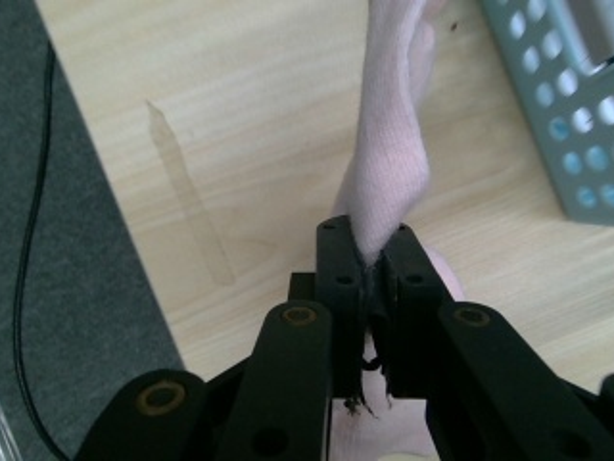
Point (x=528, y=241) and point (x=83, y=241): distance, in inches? Roughly 32.6 inches
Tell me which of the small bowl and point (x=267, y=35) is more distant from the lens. Small bowl not found
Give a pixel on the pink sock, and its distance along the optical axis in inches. (x=390, y=164), 3.6 inches
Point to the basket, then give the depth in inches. (x=590, y=116), 5.6 inches
